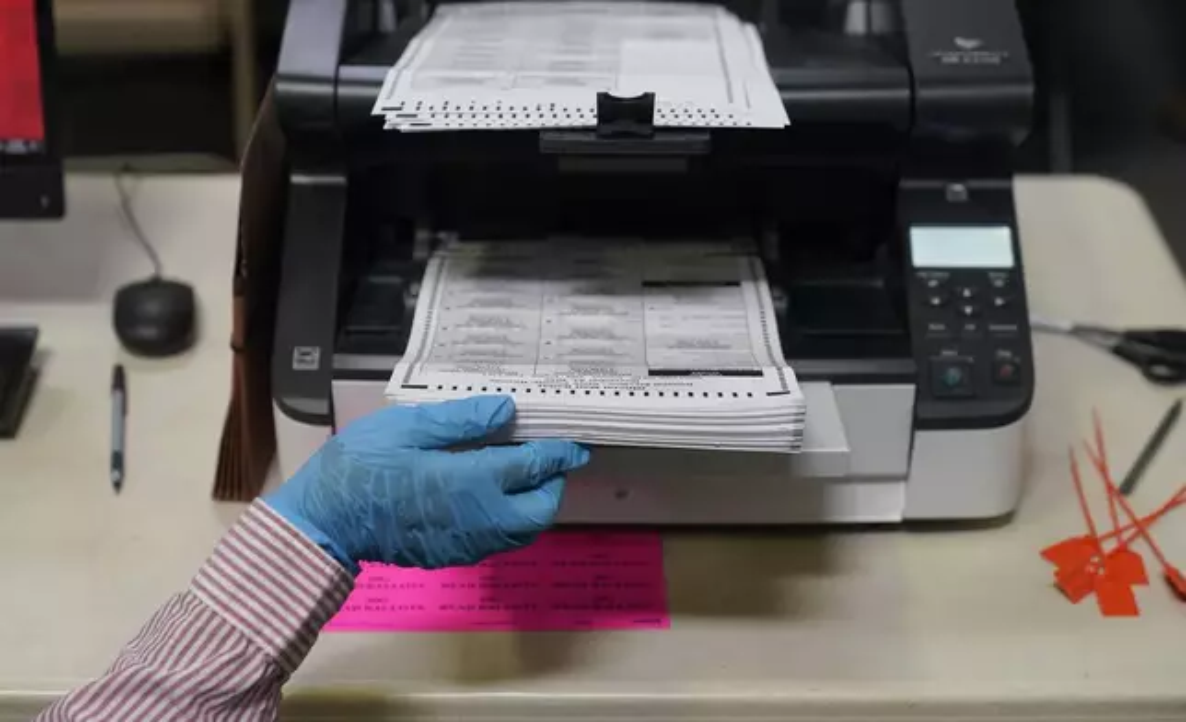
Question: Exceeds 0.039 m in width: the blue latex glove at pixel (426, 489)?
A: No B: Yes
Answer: B: Yes

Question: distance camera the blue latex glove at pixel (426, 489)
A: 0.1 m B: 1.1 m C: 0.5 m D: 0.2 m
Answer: B: 1.1 m

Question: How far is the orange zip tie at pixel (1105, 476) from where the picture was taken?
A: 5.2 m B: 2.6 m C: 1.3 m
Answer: C: 1.3 m

